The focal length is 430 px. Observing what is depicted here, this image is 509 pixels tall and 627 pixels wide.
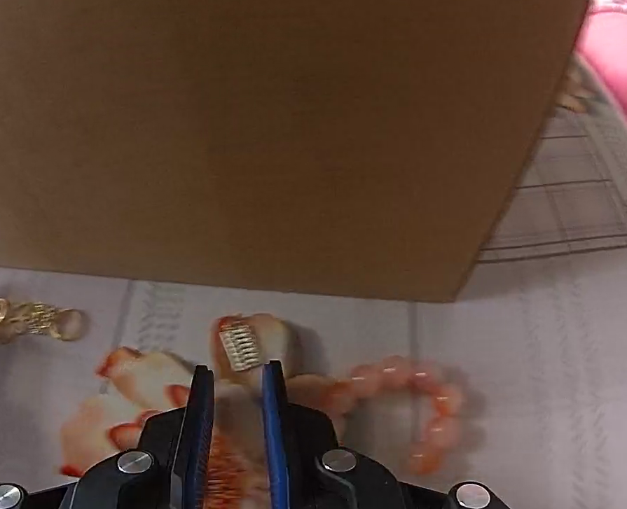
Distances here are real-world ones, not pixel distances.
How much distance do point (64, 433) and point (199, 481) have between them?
0.079 m

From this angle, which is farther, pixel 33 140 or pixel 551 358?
pixel 551 358

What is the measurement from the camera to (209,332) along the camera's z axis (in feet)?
0.466

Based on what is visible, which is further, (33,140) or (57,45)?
(33,140)

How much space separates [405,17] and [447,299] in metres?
0.104

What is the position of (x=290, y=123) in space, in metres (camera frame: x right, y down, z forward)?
(-0.004, -0.027, 0.086)

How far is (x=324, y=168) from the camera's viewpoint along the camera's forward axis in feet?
0.319

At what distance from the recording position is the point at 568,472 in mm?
111

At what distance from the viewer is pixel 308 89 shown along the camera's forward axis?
7.8 cm

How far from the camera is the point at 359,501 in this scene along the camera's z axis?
0.231 feet

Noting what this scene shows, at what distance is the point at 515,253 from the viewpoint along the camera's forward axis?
6.20 inches

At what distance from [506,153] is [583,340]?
90 mm

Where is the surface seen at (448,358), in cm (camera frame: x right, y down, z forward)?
(4.5, 3.4, 13.6)

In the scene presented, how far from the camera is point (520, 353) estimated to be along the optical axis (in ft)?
0.441

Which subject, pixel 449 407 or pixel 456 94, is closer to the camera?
pixel 456 94

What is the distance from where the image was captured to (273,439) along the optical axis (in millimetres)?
89

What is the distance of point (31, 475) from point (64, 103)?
0.122 meters
